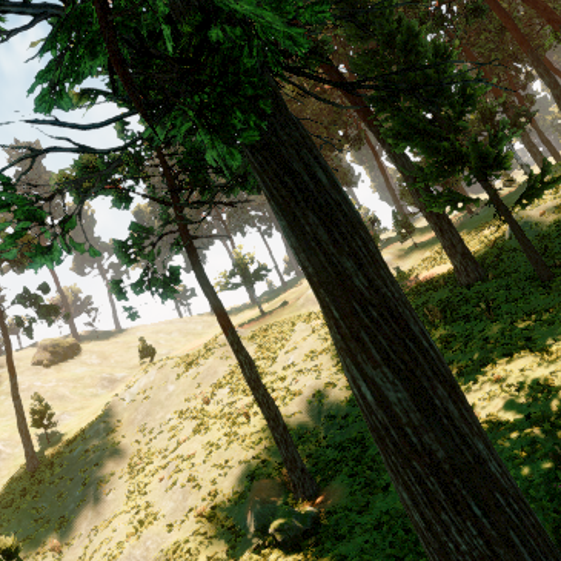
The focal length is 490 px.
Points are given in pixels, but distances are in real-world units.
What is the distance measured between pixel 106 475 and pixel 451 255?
21719 millimetres

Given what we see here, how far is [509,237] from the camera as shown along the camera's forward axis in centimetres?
2772

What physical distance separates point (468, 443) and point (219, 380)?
24.3 metres

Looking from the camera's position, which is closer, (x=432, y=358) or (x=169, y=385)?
(x=432, y=358)

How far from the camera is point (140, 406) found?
33.2m

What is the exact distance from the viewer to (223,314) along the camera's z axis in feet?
62.3

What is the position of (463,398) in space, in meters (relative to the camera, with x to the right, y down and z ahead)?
(2.91, 1.83, 8.88)

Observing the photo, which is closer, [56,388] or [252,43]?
[252,43]

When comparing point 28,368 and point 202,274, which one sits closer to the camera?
point 202,274

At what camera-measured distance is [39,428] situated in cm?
3605

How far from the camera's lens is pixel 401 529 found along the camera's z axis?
1467 centimetres

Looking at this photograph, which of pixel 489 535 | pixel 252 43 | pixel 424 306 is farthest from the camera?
pixel 424 306

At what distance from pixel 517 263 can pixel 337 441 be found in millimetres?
11379

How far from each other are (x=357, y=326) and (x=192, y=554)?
14208mm

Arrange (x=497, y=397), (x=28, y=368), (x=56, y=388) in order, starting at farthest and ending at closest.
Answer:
(x=28, y=368) → (x=56, y=388) → (x=497, y=397)

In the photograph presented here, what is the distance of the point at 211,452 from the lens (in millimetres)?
23782

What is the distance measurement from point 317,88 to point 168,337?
38835mm

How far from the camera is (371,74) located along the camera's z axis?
21396 mm

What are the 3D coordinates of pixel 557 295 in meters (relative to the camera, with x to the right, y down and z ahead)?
(9.73, 0.34, 19.22)

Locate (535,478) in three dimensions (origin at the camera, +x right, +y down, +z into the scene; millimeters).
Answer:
(6005, 4592, 13612)

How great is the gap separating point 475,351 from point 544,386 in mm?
3445

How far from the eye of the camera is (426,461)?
844 centimetres

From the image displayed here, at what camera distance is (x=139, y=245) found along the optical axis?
20235 millimetres
